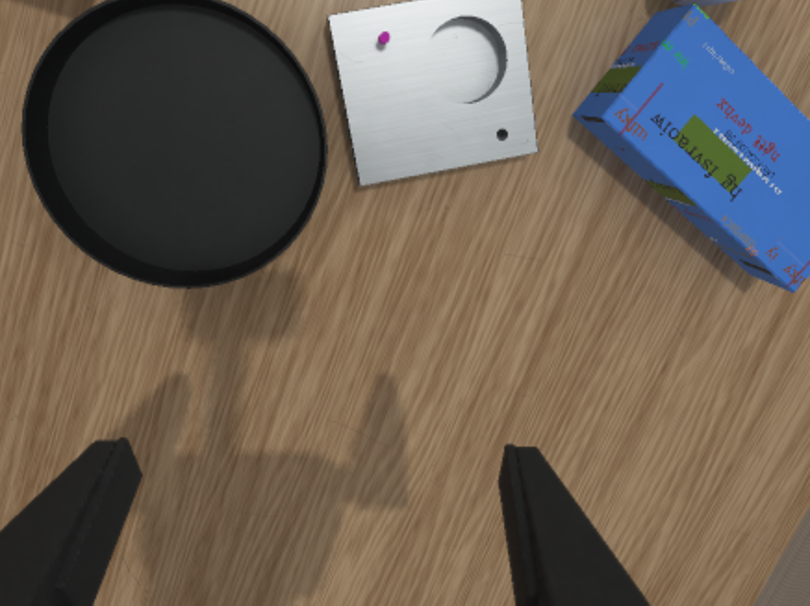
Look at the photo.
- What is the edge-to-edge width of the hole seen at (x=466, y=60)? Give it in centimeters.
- 3 cm
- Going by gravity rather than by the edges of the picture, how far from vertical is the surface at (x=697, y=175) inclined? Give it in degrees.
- 90°
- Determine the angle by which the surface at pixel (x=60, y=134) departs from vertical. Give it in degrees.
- 90°
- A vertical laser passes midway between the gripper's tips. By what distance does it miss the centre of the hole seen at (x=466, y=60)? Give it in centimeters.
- 11 cm
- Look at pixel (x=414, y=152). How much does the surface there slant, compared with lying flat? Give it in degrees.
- 0°
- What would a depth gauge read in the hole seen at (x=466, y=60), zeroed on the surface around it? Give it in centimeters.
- 1 cm
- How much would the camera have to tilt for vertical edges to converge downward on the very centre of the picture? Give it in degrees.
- 21°
